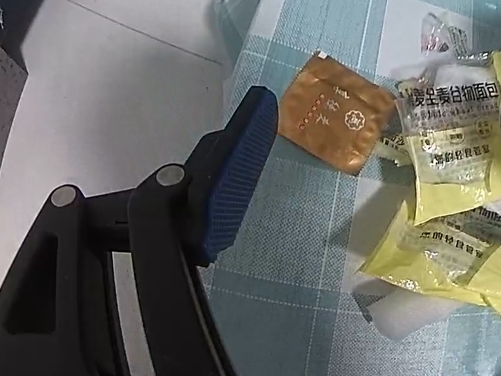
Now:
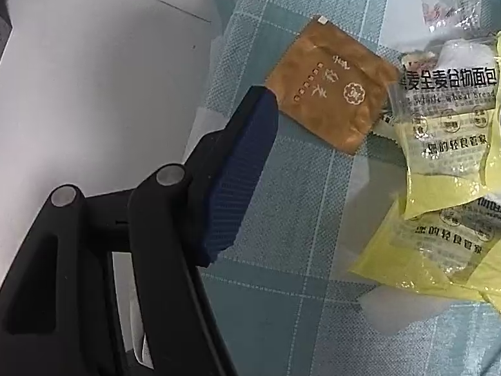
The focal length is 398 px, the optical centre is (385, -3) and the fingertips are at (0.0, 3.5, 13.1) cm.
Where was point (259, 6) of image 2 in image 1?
[264, 46]
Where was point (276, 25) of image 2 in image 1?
[280, 62]
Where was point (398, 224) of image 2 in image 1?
[404, 230]
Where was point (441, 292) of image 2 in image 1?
[444, 293]
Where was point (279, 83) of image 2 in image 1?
[286, 115]
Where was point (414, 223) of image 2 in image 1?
[419, 230]
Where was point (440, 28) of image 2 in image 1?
[434, 54]
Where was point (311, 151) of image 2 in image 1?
[317, 174]
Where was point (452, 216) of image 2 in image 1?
[455, 223]
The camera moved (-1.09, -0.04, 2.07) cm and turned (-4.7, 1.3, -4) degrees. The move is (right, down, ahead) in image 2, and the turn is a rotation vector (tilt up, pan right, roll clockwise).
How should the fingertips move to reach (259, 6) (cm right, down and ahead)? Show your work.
Same point in image 1: (264, 46)
Lens distortion: small
With the camera's turn undone = (264, 46) rotated by (4.7, -1.3, 4) degrees = (253, 5)
Shift in x = 253 - 259 = -6 px, too small to triangulate
Estimated depth ≈ 21.9 cm
Right of the camera ≈ -7.2 cm
Down from the camera ≈ 0.5 cm
From the fingertips = (right, down, depth) - fingertips = (-7.2, 0.5, 21.9) - (0.0, 3.5, 13.1) = (-7.2, -3.0, 8.8) cm
Between the fingers? no
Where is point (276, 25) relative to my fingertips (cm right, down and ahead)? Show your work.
Same point in image 1: (280, 62)
Lens distortion: small
With the camera's turn undone = (280, 62) rotated by (4.7, -1.3, 4) degrees = (268, 21)
Shift in x = 268 - 276 = -8 px, too small to triangulate
Estimated depth ≈ 21.9 cm
Right of the camera ≈ -6.2 cm
Down from the camera ≈ 1.6 cm
From the fingertips = (right, down, depth) - fingertips = (-6.2, 1.6, 21.9) - (0.0, 3.5, 13.1) = (-6.2, -1.9, 8.8) cm
Between the fingers? no
